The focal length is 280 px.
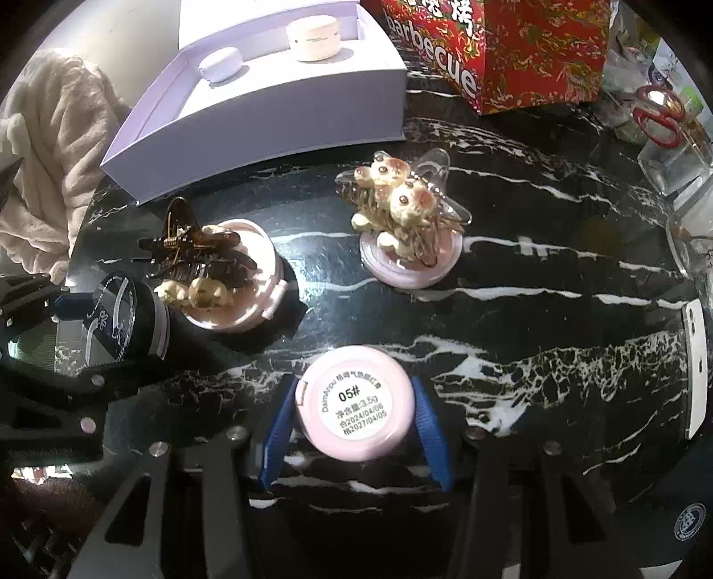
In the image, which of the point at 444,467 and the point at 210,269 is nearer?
the point at 444,467

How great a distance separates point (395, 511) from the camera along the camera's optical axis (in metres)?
0.111

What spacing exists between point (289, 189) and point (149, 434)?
18.5 centimetres

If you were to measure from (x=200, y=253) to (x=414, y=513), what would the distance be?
16.0 cm

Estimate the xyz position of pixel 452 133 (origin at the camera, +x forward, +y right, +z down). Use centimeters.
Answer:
(16.2, 7.3, -12.8)

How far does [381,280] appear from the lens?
0.447 ft

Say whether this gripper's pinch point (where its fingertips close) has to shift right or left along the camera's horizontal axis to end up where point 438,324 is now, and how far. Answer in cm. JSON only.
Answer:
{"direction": "right", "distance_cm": 4.1}

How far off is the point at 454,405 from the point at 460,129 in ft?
0.622

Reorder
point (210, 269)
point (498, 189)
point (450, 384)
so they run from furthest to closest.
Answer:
point (498, 189) > point (450, 384) > point (210, 269)

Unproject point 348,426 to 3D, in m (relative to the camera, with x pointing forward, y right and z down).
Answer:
(0.100, -0.002, 0.046)

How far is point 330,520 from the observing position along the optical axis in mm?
112

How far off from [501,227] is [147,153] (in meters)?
0.238

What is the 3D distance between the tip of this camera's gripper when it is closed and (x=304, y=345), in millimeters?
32

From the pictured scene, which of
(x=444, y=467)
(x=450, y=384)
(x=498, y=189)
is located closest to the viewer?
(x=444, y=467)

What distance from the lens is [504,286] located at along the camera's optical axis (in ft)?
0.440

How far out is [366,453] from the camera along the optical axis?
9.7 cm

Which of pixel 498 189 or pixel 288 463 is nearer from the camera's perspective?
pixel 288 463

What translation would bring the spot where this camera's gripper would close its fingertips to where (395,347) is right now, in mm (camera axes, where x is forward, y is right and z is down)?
(2, 19, -18)

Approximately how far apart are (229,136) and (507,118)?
0.727 ft

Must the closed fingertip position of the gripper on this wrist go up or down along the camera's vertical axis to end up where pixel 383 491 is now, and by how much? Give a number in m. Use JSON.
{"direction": "down", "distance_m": 0.055}

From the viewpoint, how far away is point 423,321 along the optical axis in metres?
0.133

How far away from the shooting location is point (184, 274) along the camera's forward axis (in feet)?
0.340

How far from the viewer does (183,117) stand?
110 mm

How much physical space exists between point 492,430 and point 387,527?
7.5 centimetres

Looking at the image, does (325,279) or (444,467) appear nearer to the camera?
(444,467)

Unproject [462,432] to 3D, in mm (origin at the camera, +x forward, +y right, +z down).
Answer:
(75, 34, 39)

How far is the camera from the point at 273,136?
14.5 cm
